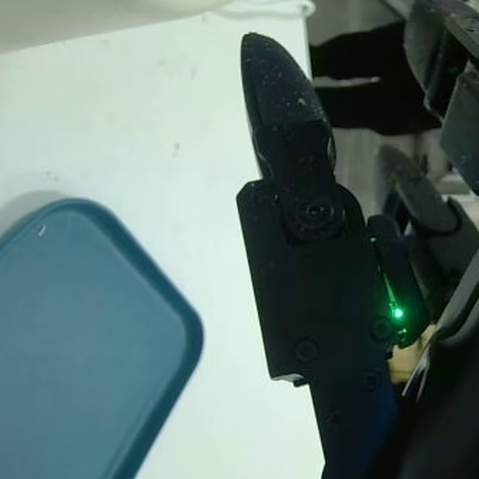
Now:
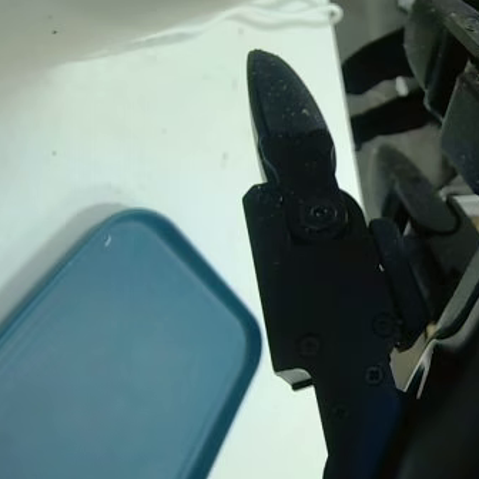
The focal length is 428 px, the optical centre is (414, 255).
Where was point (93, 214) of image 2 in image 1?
[28, 201]
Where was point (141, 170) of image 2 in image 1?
[84, 157]
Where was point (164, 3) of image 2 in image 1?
[106, 13]
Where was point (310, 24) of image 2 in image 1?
[280, 16]
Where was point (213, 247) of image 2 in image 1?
[157, 240]
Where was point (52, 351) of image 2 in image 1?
out of view
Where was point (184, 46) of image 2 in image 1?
[141, 31]
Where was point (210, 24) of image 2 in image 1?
hidden
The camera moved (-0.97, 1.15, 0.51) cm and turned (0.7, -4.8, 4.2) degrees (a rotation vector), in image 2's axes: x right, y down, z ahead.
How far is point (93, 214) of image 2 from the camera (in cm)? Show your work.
Same point in image 1: (28, 201)
Lens distortion: too large to triangulate
Depth ≈ 23.8 cm
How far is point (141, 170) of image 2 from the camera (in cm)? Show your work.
Same point in image 1: (84, 157)
Lens distortion: small
With the camera's turn undone = (84, 157) rotated by (-0.7, 4.8, -4.2) degrees = (133, 190)
Parallax in y = 190 − 170 = 20 px
Pixels from centre = 190 − 255 = -65 px
Depth = (focal length × move down − pixels from centre × move ahead) ÷ parallax = (428 × 1.15 − (-65) × 0.51) ÷ 20 = (492.2 − (-33.15)) ÷ 20 = 525.35 ÷ 20 = 26.3 cm
